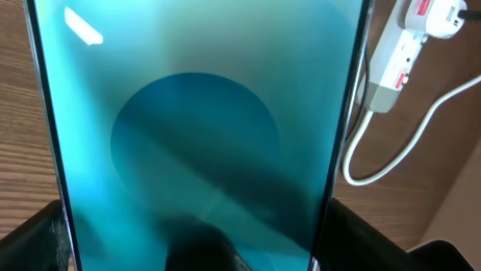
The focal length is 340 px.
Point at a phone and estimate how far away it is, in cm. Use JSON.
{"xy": [197, 32], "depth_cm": 7.6}
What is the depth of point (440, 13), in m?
0.350
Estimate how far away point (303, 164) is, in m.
0.086
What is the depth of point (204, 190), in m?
0.089
